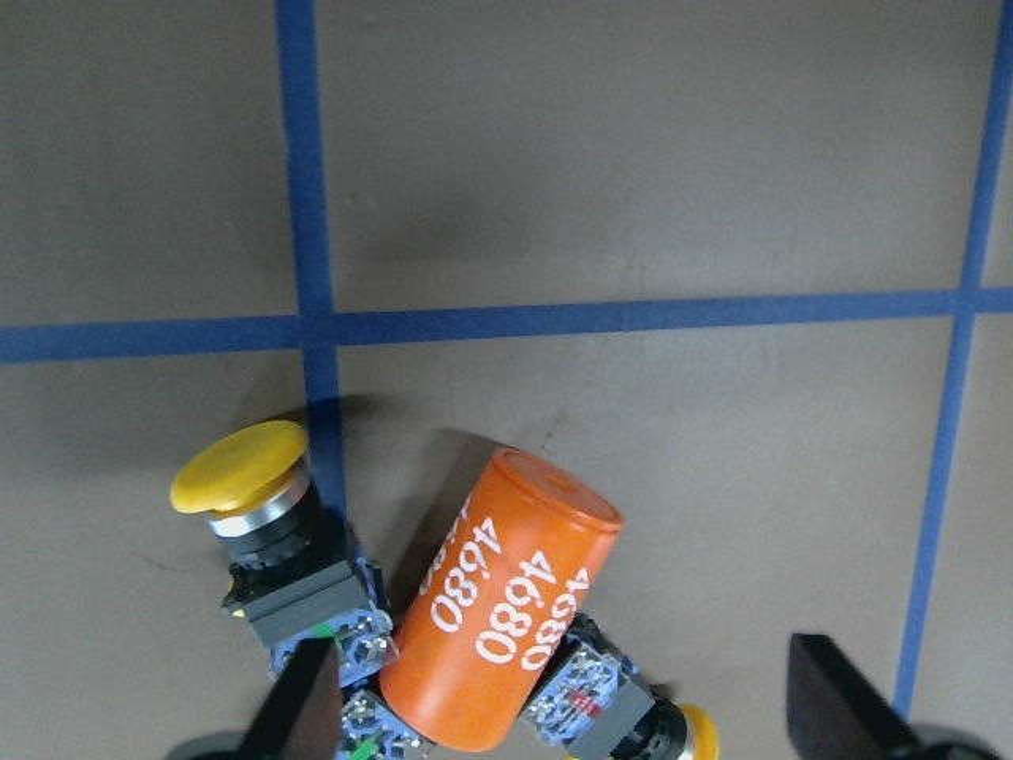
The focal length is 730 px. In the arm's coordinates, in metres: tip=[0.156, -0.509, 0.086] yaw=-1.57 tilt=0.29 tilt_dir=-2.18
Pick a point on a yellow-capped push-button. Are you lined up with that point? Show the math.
Yellow-capped push-button: at (605, 705)
Spot straight below the gripper: (517, 551)
Gap right in the picture ≈ 0.033 m
Gap up in the picture ≈ -0.068 m
Picture right, in the arm's axes = (cos(yaw), sin(yaw)) = (cos(-1.57), sin(-1.57)) = (0.001, -1.000)
Picture up, in the arm's axes = (-sin(yaw), cos(yaw)) = (1.000, 0.001)
Move = gap right × picture right + gap up × picture up = 0.033 × (0.001, -1.000) + (-0.068) × (1.000, 0.001) = (-0.068, -0.033) m
Target = tip + move = (0.156, -0.509) + (-0.068, -0.033) = (0.088, -0.542) m
Length of the move = √((-0.068)² + (-0.033)²) = 0.076 m
Lined up (within 0.02 m)? 0.076 ≥ 0.02, so no
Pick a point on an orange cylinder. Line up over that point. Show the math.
Orange cylinder: at (507, 626)
Spot straight below the gripper: (517, 551)
Gap right in the picture ≈ -0.003 m
Gap up in the picture ≈ -0.023 m
Picture right, in the arm's axes = (cos(yaw), sin(yaw)) = (cos(-1.57), sin(-1.57)) = (0.001, -1.000)
Picture up, in the arm's axes = (-sin(yaw), cos(yaw)) = (1.000, 0.001)
Move = gap right × picture right + gap up × picture up = -0.003 × (0.001, -1.000) + (-0.023) × (1.000, 0.001) = (-0.023, 0.003) m
Target = tip + move = (0.156, -0.509) + (-0.023, 0.003) = (0.133, -0.506) m
Length of the move = √((-0.023)² + 0.003²) = 0.023 m
Lined up before the move (within 0.02 m)? 0.023 ≥ 0.02, so no
